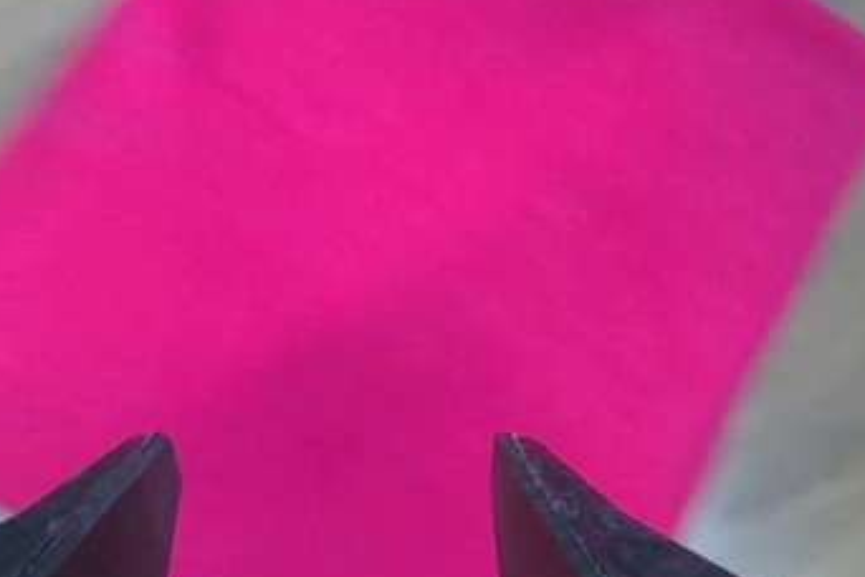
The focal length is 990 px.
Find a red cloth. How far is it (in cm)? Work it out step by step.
Pixel: (456, 142)
Edge pixels: (98, 33), (712, 443)
Size in the image = sqrt((712 - 98)^2 + (443 - 33)^2) = 738 px
Actual size: about 21.5 cm
Depth = focal length * actual size / size in the image = 990 * 21.5 / 738 = 28.8 cm
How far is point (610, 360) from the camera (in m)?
0.293
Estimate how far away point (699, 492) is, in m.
0.310
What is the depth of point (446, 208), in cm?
28.8
